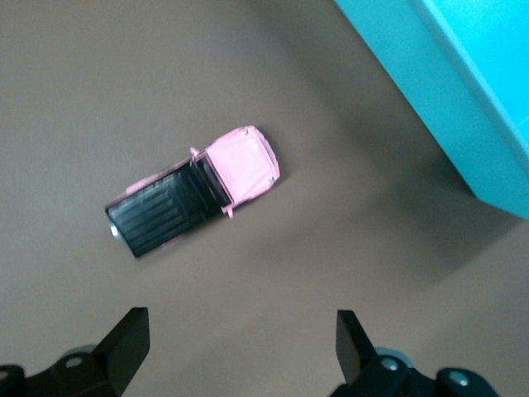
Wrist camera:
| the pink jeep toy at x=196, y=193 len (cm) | 13.1 |
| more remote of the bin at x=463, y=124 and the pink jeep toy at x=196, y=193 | pink jeep toy |
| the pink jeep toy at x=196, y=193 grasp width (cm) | 4.5 |
